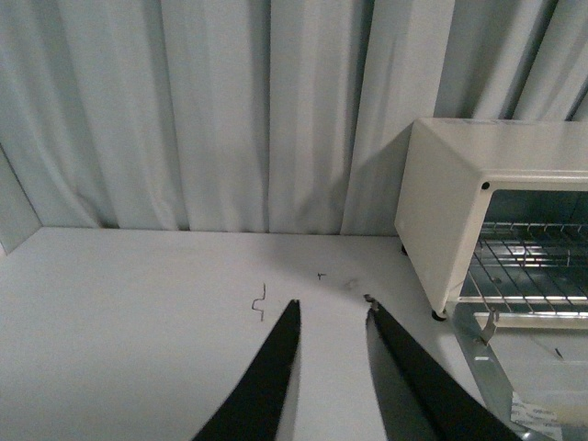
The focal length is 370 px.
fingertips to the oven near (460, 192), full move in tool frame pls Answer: right: 15.6 centimeters, down: 8.2 centimeters, forward: 24.9 centimeters
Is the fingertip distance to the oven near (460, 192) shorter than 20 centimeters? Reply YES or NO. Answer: NO
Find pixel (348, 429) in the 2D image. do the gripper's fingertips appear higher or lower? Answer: higher
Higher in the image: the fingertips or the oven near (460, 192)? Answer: the oven near (460, 192)
